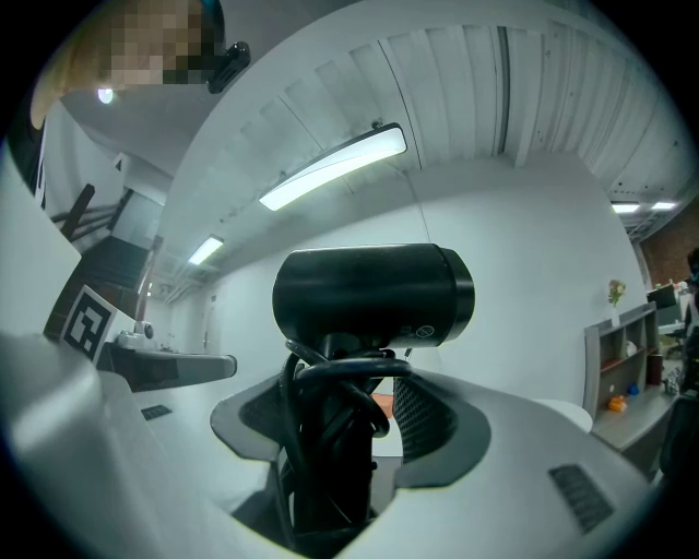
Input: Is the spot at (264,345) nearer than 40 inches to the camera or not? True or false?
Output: False
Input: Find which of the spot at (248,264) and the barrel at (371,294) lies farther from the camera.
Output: The spot at (248,264)
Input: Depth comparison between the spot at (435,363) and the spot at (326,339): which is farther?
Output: The spot at (435,363)
